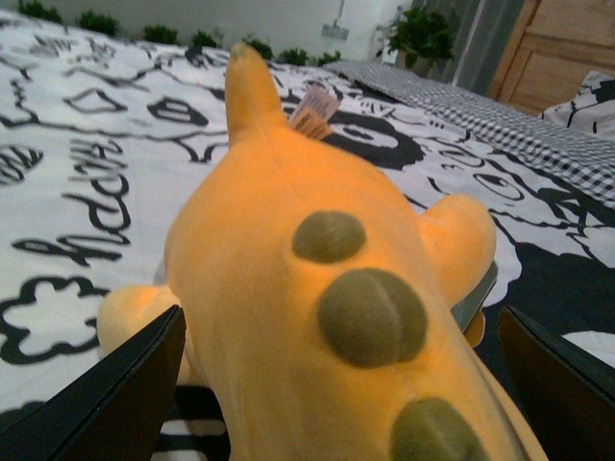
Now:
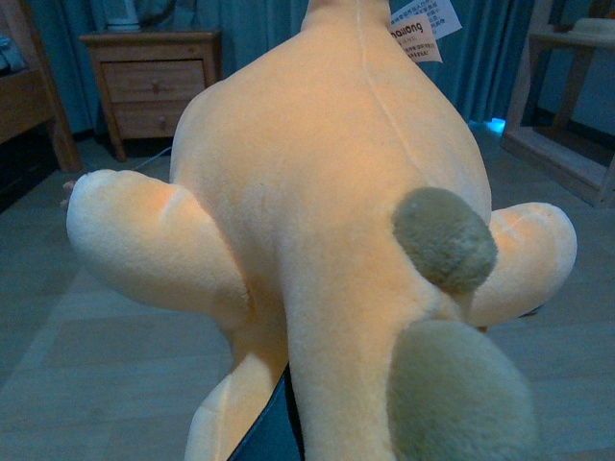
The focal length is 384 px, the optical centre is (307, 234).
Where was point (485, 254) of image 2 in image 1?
moved
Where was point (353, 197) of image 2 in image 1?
moved
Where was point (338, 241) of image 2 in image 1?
moved
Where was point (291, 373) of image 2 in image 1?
on the gripper
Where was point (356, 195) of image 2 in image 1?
moved
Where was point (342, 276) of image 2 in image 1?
moved
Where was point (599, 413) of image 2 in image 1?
out of view
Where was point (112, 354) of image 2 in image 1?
out of view
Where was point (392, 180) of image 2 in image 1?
moved
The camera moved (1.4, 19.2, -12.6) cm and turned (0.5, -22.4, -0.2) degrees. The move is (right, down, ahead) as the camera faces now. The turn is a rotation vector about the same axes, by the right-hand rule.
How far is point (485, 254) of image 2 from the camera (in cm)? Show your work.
Match in image 1: it moved, so can't triangulate
Estimated depth ≈ 6.5 cm
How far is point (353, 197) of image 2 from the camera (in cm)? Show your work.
Match in image 1: it moved, so can't triangulate
Estimated depth ≈ 7.4 cm
